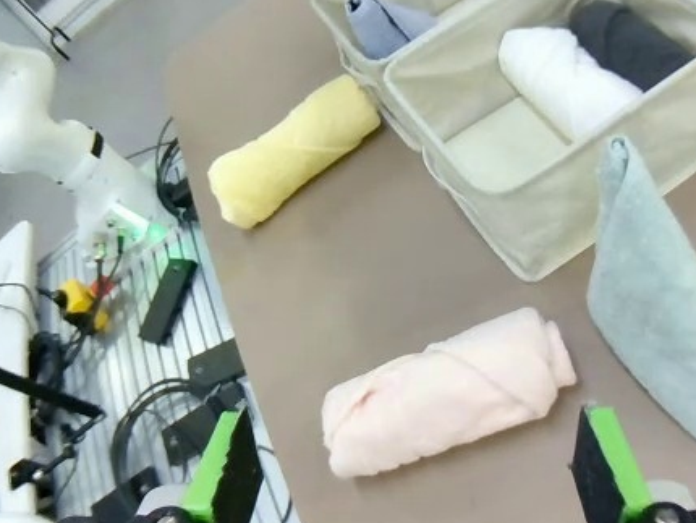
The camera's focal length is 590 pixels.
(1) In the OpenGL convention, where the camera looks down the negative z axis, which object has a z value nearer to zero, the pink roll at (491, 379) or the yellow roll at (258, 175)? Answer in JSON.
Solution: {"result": "the pink roll"}
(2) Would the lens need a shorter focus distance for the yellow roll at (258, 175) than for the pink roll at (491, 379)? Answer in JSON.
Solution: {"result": "no"}
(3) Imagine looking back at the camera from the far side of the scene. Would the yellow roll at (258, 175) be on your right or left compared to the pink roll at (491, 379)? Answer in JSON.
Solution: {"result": "right"}
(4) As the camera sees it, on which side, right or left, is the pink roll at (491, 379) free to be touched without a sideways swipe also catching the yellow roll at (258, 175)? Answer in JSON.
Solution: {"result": "right"}
